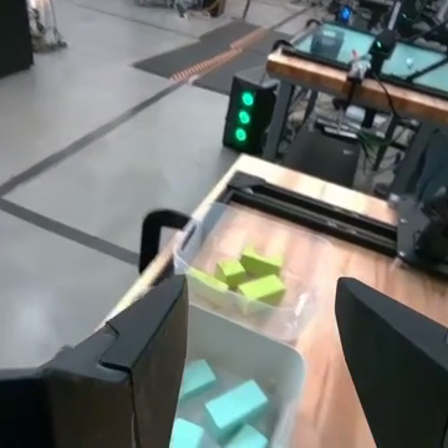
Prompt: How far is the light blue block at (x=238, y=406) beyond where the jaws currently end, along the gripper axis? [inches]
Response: Depth-wise, along the approach, the light blue block at (x=238, y=406) lies in front of the fingers by 8.7in.

